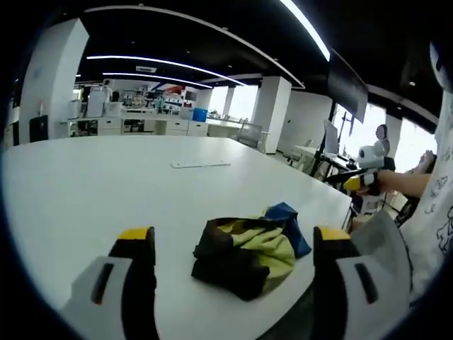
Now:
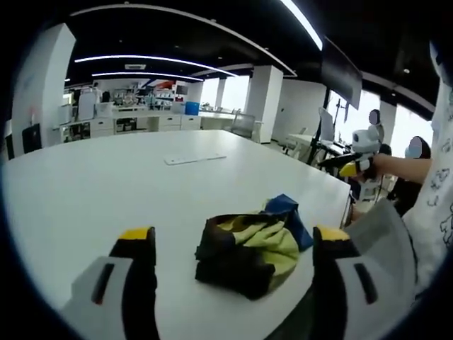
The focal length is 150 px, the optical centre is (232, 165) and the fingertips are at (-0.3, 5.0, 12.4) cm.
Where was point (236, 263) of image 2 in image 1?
[233, 264]
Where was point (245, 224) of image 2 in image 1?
[245, 228]
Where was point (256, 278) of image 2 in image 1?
[251, 279]
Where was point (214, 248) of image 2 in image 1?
[212, 248]
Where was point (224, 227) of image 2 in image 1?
[223, 229]
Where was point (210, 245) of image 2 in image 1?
[208, 245]
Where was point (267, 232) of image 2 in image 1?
[264, 237]
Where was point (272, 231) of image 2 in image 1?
[270, 236]
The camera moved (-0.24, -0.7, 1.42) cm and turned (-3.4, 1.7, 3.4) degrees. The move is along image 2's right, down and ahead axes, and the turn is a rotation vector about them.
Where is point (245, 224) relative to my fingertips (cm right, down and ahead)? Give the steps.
In image 1: (245, 228)
Lens distortion: small
With the camera's turn undone = (245, 228) rotated by (3.4, -1.7, -3.4) degrees = (244, 217)
Parallax in y = 217 - 224 = -7 px, too small to triangulate
Estimated depth: about 27.2 cm
Right of the camera: about 2.6 cm
Down from the camera: about 11.5 cm
From the fingertips = (right, down, depth) - fingertips = (2.6, 11.5, 27.2) - (-0.3, 5.0, 12.4) = (2.9, 6.5, 14.8) cm
Between the fingers? no
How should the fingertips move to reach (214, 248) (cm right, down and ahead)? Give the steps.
In image 1: (212, 248)
Lens distortion: noticeable, but triangulation still works here
With the camera's turn undone = (212, 248) rotated by (3.4, -1.7, -3.4) degrees = (213, 238)
Parallax in y = 238 - 248 = -10 px
Pixels from centre = 238 - 165 = 73 px
Depth = (focal length * move down - pixels from centre * move ahead) / parallax = (150 * (-0.7) - 73 * 1.42) / (-10) = (-105 - 103.66) / (-10) = -208.66 / (-10) = 20.9 cm
Right of the camera: about -2.9 cm
Down from the camera: about 13.2 cm
From the fingertips = (right, down, depth) - fingertips = (-2.9, 13.2, 20.9) - (-0.3, 5.0, 12.4) = (-2.6, 8.2, 8.5) cm
Between the fingers? no
